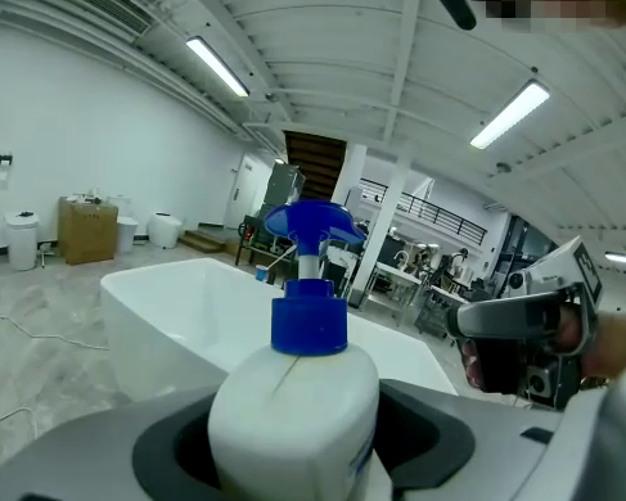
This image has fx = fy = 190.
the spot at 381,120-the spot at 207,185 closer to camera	The spot at 381,120
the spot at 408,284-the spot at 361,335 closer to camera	The spot at 361,335
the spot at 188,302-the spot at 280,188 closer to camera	The spot at 188,302
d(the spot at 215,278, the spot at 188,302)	0.22 metres
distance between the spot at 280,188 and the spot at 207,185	1.74 metres
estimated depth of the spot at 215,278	1.12 metres
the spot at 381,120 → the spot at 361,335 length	3.15 metres
